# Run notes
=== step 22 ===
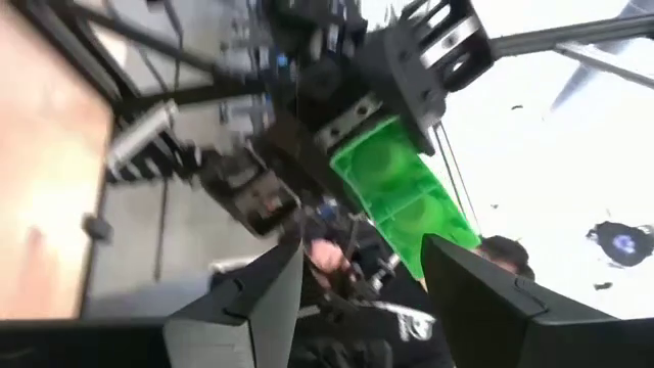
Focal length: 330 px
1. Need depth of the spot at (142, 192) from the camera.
Maybe 214.1 centimetres.
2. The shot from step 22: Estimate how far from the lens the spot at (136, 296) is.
It's about 88.8 centimetres away.
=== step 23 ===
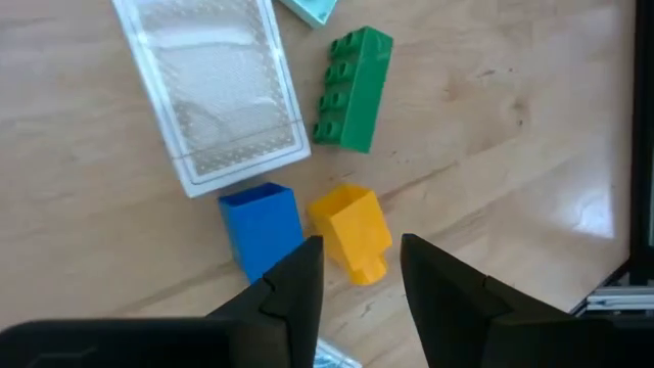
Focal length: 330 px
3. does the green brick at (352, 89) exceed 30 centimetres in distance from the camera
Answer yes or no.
No
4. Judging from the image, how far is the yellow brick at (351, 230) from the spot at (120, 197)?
My estimate is 11.4 centimetres.
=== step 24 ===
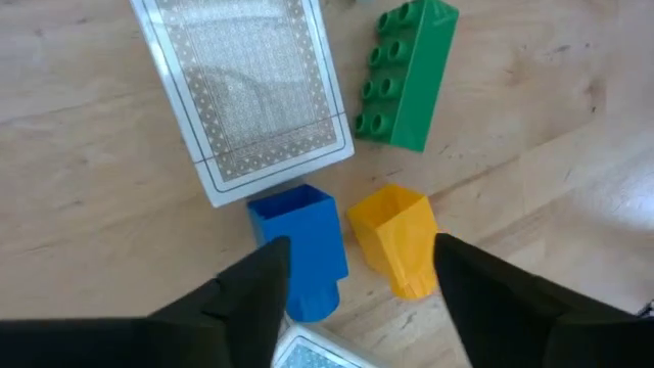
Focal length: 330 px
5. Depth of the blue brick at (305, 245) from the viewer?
13.4 centimetres or so.
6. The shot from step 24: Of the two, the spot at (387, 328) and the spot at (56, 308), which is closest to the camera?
The spot at (56, 308).
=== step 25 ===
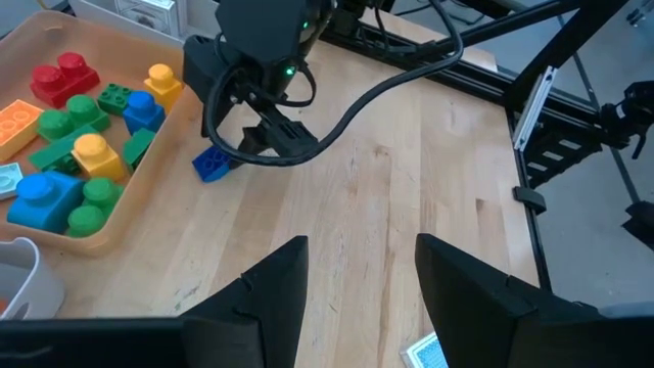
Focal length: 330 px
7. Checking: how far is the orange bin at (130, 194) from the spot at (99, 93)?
19.0 centimetres
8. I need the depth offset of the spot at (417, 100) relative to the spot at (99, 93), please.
Around 17.4 centimetres deeper.
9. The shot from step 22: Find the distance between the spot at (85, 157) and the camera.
Estimated at 48.7 centimetres.
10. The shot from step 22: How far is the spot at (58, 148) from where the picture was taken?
The camera is 43.8 centimetres from the spot at (58, 148).
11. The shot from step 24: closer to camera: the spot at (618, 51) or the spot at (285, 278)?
The spot at (285, 278) is closer to the camera.
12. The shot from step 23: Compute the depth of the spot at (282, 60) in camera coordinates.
It's about 16.4 centimetres away.
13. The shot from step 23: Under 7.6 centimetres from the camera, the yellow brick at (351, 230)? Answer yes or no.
No
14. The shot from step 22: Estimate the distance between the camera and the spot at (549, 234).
The depth is 235.8 centimetres.
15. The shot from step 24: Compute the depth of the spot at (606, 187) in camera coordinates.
I'd say 27.7 centimetres.
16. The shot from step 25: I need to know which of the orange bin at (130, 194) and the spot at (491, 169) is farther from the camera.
The spot at (491, 169) is the more distant one.
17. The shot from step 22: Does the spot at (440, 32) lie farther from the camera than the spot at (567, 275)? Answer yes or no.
No
